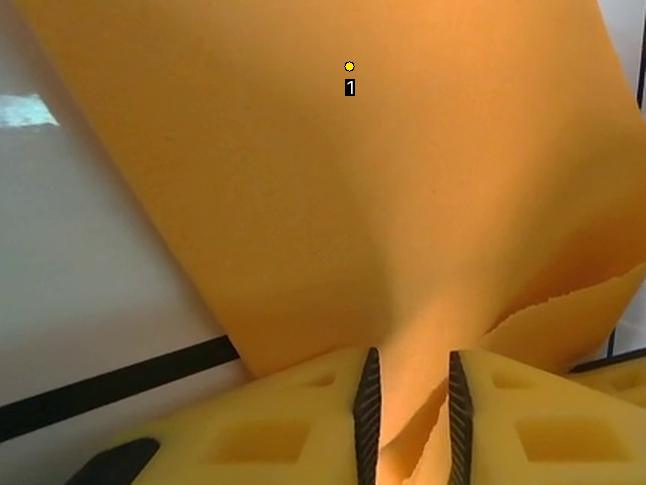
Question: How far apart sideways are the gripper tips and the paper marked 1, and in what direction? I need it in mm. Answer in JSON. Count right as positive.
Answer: {"right_mm": -10}

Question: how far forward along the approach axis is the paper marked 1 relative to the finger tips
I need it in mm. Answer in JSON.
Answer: {"answer_mm": 15}

